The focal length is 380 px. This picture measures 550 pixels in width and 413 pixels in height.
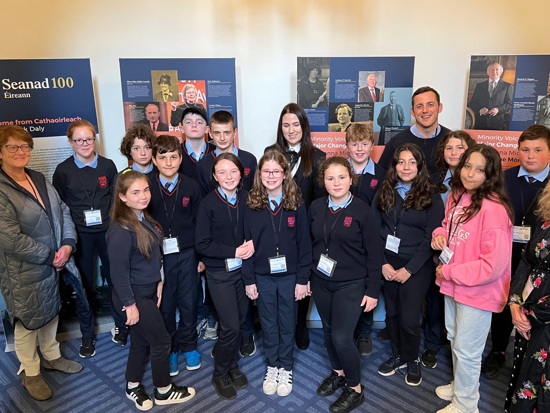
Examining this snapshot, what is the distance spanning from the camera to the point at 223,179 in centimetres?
254

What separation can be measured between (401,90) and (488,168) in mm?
1673

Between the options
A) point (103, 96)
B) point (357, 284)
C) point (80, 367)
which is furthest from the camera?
point (103, 96)

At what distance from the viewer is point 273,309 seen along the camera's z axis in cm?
272

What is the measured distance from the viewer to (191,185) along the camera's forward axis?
9.48ft

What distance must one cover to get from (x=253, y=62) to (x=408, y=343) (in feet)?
9.74

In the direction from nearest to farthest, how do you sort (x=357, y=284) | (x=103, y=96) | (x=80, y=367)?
(x=357, y=284) < (x=80, y=367) < (x=103, y=96)

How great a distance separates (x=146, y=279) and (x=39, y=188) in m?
1.18

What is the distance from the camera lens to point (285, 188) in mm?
2566

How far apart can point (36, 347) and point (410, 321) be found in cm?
280

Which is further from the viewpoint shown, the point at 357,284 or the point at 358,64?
the point at 358,64

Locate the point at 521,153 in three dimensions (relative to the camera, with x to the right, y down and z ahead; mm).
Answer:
(1789, -383, 2679)

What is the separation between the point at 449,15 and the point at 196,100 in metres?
2.62

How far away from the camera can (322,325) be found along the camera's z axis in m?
2.76

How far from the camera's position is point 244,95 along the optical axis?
3997 mm

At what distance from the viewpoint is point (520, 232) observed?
2.65 metres

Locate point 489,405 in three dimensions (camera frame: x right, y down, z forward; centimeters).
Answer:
(151, 140, 264)

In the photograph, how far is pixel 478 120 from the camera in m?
3.59

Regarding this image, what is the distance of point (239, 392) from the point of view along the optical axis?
2850 millimetres

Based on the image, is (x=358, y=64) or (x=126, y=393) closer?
(x=126, y=393)

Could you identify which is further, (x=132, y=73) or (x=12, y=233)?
(x=132, y=73)

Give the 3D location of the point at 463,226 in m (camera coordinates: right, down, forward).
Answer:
(1.16, 0.12, 2.30)

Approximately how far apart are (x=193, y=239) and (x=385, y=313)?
5.54 ft
